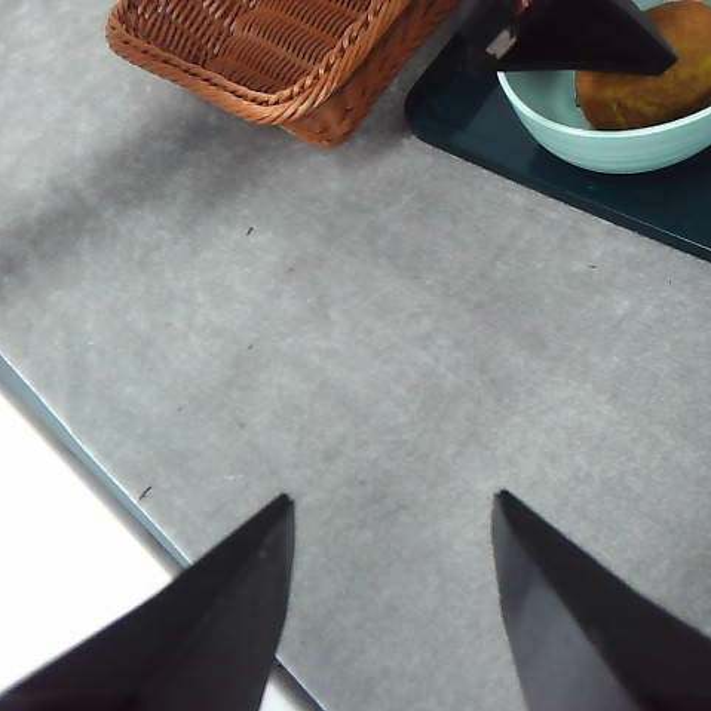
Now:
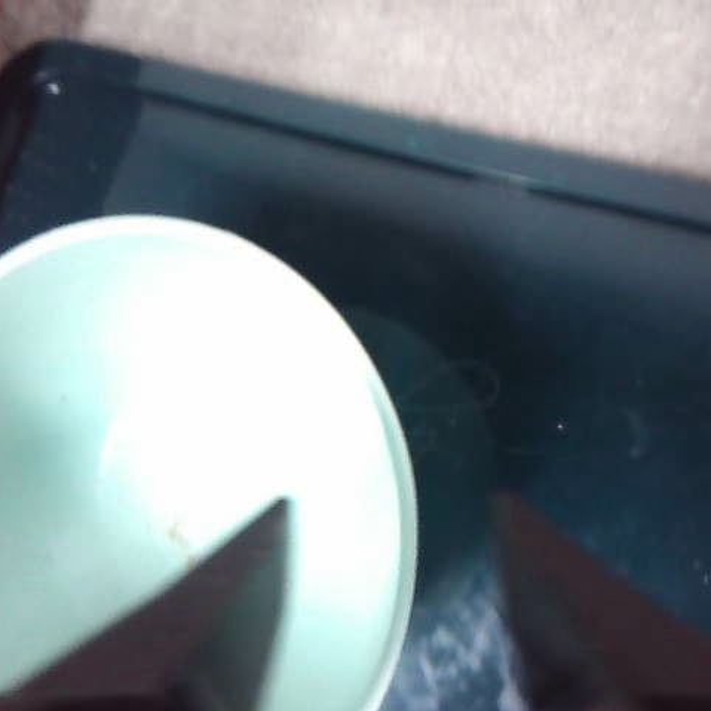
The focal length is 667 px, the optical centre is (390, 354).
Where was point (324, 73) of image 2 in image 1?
out of view
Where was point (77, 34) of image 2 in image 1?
out of view
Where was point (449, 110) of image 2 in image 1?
out of view
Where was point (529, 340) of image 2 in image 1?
out of view
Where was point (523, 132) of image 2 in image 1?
out of view
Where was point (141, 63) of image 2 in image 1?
out of view
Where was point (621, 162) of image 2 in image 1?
out of view
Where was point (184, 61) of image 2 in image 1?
out of view
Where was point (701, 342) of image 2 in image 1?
out of view
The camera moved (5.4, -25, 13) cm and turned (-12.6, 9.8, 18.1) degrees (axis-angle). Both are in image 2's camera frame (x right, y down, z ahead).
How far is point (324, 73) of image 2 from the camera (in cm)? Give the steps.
Match in image 1: out of view, so can't triangulate
Estimated depth ≈ 19.2 cm
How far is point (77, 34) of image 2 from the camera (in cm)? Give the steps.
Match in image 1: out of view, so can't triangulate
Estimated depth ≈ 21.4 cm
